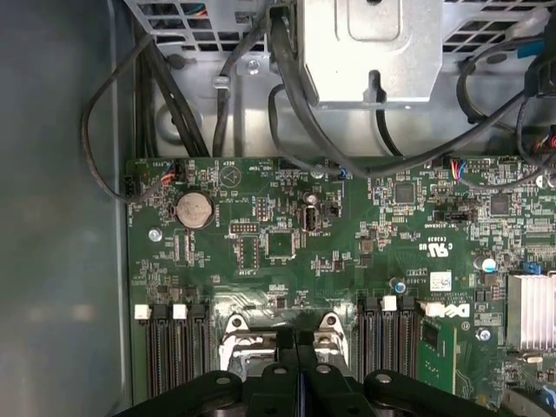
Between the spot at pixel (302, 221) and the spot at pixel (327, 38), the one lying at greater depth is the spot at pixel (302, 221).
The green board near (287, 244) is at a depth of 0.202 meters.
The distance between the lens and the spot at pixel (382, 171) is 0.191 meters.
The estimated depth of the spot at pixel (276, 104) from the camera is 0.212 meters.
The distance between the lens and the spot at pixel (149, 315) is 0.189 meters.
The camera sees the spot at pixel (486, 288) at a depth of 0.207 meters.
